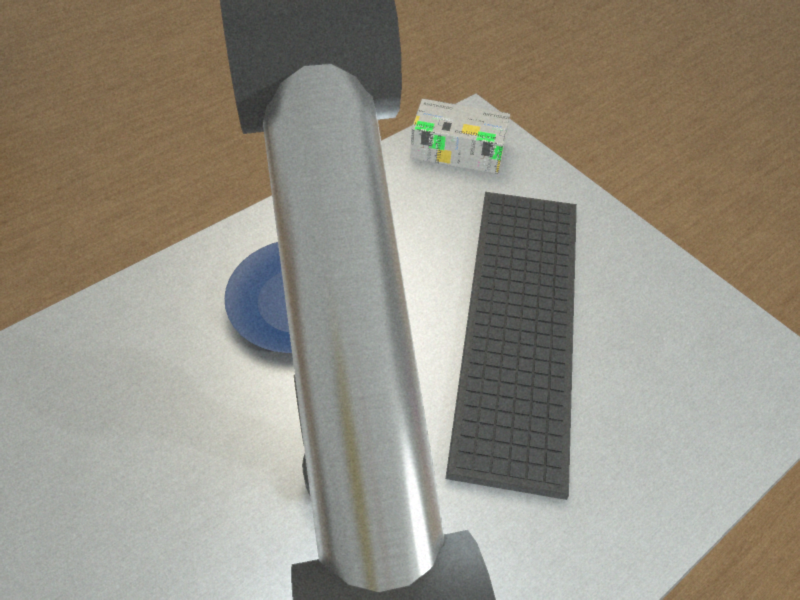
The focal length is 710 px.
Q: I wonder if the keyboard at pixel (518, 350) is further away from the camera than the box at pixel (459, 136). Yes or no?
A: No
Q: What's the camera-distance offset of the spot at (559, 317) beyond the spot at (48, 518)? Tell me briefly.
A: Something like 15.0 centimeters.
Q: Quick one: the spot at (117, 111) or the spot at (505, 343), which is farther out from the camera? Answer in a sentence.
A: The spot at (117, 111) is farther.
